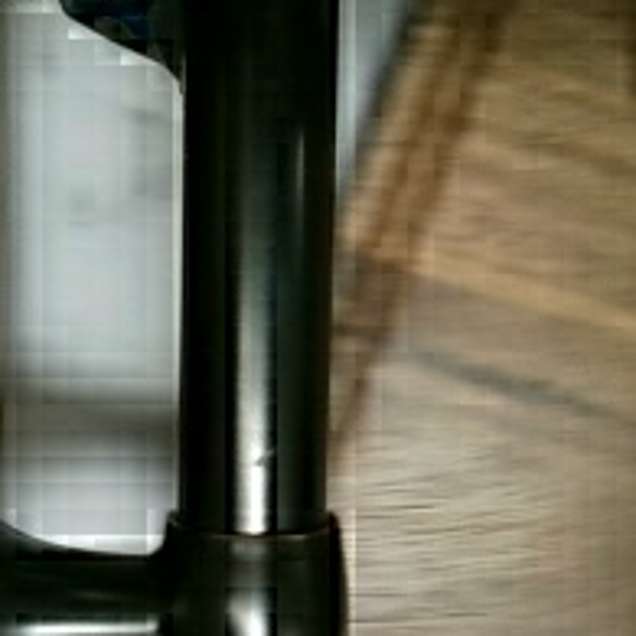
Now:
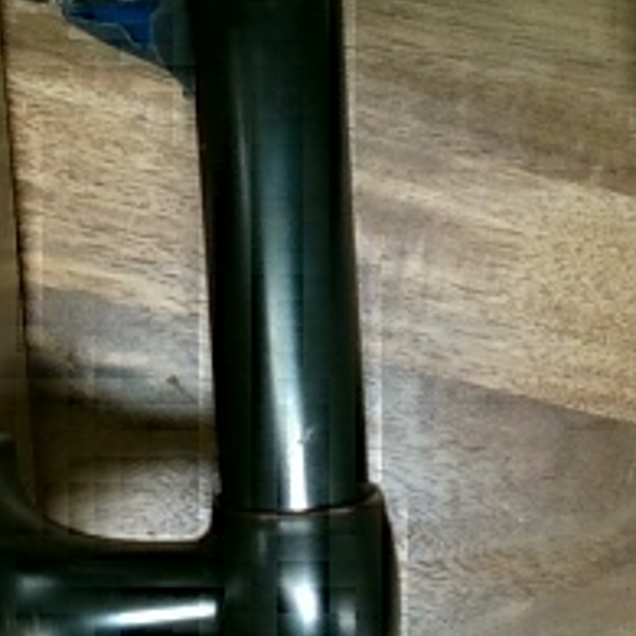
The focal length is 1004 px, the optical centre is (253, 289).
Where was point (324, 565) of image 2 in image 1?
moved
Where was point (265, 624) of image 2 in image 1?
moved
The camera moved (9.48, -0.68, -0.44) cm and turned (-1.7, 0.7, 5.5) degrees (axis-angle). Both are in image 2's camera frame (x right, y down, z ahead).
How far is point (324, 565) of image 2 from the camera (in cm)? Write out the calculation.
Same point in image 1: it moved, so can't triangulate
Depth: about 13.4 cm
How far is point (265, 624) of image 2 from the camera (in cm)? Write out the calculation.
Same point in image 1: it moved, so can't triangulate
Depth: about 13.3 cm
